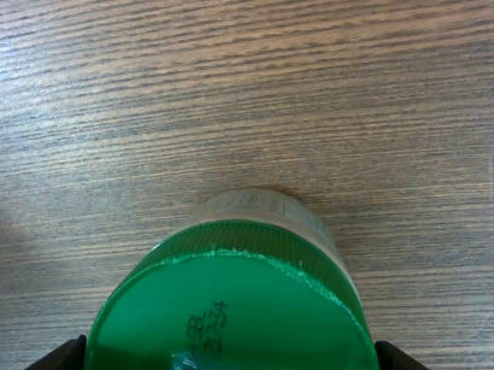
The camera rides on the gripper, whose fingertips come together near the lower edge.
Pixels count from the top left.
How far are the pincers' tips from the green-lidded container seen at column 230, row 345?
roughly 0.7 inches
